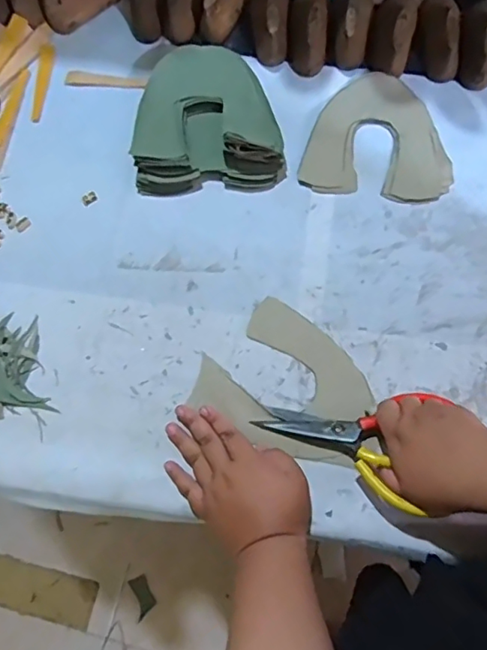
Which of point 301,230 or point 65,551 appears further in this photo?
point 65,551

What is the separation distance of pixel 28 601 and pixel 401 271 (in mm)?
1133

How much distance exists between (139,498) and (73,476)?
0.070 m

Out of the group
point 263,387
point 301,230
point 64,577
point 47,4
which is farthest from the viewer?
point 64,577

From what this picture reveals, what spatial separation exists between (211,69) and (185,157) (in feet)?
0.404

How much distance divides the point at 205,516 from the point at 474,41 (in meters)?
0.637

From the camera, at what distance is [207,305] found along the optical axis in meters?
0.594

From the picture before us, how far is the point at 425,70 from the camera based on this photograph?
0.677 meters

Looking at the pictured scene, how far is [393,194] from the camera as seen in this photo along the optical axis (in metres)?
0.629

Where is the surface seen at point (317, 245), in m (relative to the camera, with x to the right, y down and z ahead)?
(0.085, -0.092, 0.617)

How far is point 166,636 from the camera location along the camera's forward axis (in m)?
1.173

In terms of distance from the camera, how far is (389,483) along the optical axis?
1.607 ft

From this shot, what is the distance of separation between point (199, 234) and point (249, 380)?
18.1 centimetres

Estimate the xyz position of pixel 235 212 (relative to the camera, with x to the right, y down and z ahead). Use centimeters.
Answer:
(-1.0, -13.1, 62.5)

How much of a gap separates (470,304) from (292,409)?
9.10 inches

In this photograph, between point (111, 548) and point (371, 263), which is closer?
point (371, 263)

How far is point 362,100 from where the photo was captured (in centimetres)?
66.1

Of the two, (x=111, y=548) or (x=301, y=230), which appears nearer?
(x=301, y=230)

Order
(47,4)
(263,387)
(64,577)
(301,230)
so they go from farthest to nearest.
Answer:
(64,577) > (47,4) > (301,230) > (263,387)

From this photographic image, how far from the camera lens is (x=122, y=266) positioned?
610 mm

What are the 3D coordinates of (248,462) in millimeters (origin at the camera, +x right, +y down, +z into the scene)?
(5, 129, 499)

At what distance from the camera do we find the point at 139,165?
0.622 meters

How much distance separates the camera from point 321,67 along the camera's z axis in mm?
683
